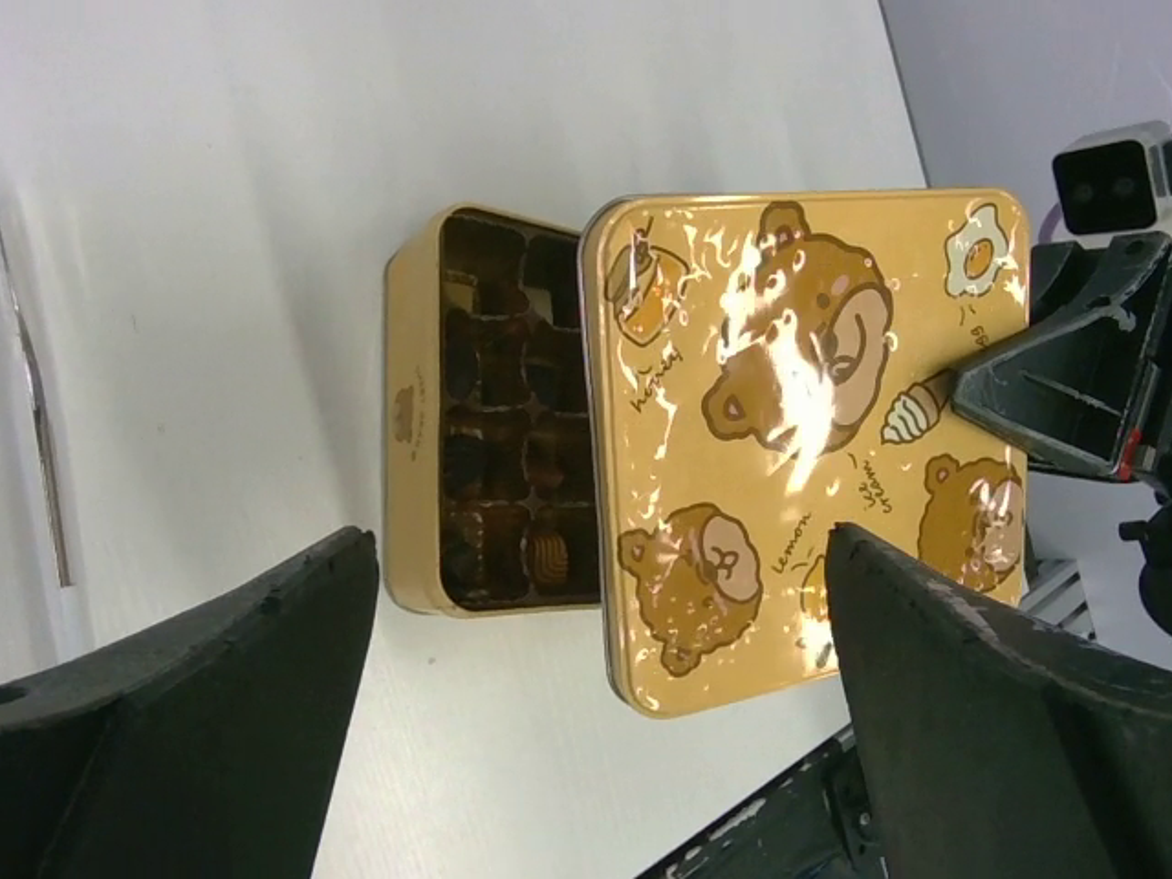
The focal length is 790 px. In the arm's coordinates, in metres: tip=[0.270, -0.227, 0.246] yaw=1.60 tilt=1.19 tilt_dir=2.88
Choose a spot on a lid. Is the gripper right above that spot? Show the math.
Lid: at (788, 310)
Going straight down, the gripper lands at: (290, 583)
Error right in the picture ≈ 0.114 m
Error up in the picture ≈ 0.087 m
Picture right, in the arm's axes = (cos(yaw), sin(yaw)) = (cos(1.60), sin(1.60)) = (-0.029, 1.000)
Picture up, in the arm's axes = (-sin(yaw), cos(yaw)) = (-1.000, -0.029)
Move = error right × picture right + error up × picture up = 0.114 × (-0.029, 1.000) + 0.087 × (-1.000, -0.029) = (-0.090, 0.111) m
Target = tip + move = (0.270, -0.227) + (-0.090, 0.111) = (0.180, -0.116) m
Length of the move = √((-0.090)² + 0.111²) = 0.143 m
Lined up (within 0.02 m)? 0.143 ≥ 0.02, so no
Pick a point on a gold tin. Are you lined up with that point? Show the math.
Gold tin: at (491, 480)
Going straight down, the gripper lands at: (290, 583)
Error right in the picture ≈ 0.071 m
Error up in the picture ≈ 0.044 m
Picture right, in the arm's axes = (cos(yaw), sin(yaw)) = (cos(1.60), sin(1.60)) = (-0.029, 1.000)
Picture up, in the arm's axes = (-sin(yaw), cos(yaw)) = (-1.000, -0.029)
Move = error right × picture right + error up × picture up = 0.071 × (-0.029, 1.000) + 0.044 × (-1.000, -0.029) = (-0.046, 0.070) m
Target = tip + move = (0.270, -0.227) + (-0.046, 0.070) = (0.224, -0.157) m
Length of the move = √((-0.046)² + 0.070²) = 0.084 m
Lined up (within 0.02 m)? 0.084 ≥ 0.02, so no
